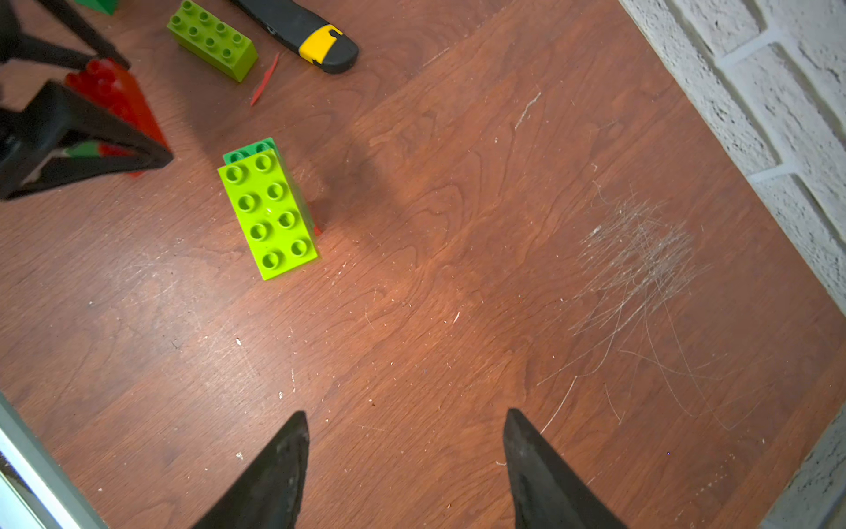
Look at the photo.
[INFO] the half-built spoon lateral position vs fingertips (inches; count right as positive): -3.1
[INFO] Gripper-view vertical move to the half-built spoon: up
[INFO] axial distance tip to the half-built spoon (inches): 3.7
